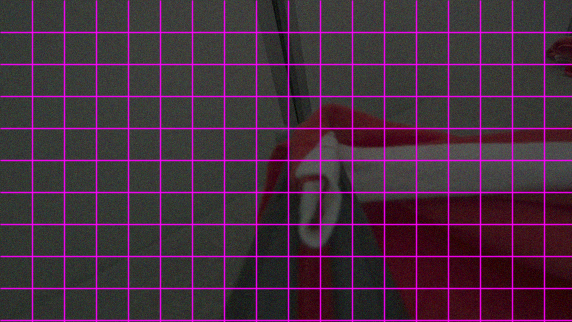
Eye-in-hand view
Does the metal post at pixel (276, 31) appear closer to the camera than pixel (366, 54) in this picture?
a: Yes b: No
a
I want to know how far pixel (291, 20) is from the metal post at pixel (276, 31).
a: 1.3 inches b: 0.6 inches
a
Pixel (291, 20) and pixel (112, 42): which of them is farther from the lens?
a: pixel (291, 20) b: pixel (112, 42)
a
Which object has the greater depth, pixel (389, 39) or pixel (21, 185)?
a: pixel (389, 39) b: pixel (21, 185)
a
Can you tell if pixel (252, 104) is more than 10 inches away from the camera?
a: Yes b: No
a
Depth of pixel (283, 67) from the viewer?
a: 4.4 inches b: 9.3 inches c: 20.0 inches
c
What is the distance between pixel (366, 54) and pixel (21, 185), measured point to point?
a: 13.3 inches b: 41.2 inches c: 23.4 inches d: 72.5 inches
c
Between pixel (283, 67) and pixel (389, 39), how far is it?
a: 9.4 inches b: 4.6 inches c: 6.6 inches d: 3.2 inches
a
